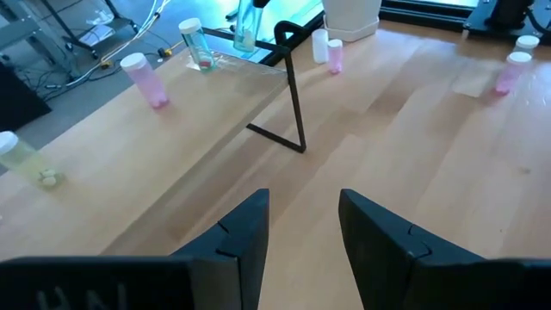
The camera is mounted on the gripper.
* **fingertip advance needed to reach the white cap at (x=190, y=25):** 27.3 centimetres.
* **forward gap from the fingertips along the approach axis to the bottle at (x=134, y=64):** 22.1 centimetres.
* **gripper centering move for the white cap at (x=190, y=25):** Left 11.7 centimetres, up 9.2 centimetres.
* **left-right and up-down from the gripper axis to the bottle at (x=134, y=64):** Left 16.7 centimetres, up 4.8 centimetres.
